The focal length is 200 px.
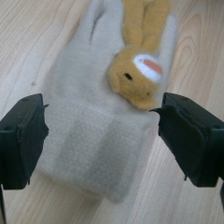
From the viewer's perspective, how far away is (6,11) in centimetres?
19.8

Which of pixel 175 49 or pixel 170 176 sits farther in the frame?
pixel 175 49

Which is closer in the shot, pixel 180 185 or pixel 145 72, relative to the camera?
pixel 145 72

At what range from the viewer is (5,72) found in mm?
174

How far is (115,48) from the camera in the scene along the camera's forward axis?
6.14 inches

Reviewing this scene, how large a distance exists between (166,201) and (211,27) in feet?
0.642

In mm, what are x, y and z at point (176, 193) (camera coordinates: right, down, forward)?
(50, 65, 168)

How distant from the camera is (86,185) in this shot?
0.459 ft

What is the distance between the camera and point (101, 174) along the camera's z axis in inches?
5.64

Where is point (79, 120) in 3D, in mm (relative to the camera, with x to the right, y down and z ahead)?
(-23, 6, 142)

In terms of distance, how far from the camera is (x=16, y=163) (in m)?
0.071

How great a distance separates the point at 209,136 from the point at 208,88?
15.0cm

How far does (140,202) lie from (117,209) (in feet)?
0.063

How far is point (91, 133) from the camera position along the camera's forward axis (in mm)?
143

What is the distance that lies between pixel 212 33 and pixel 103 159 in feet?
0.637

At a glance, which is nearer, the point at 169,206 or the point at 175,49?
the point at 169,206

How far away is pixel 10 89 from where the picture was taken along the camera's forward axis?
17.0 cm

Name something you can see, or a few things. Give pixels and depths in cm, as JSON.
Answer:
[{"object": "glove", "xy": [97, 107], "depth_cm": 14.3}]
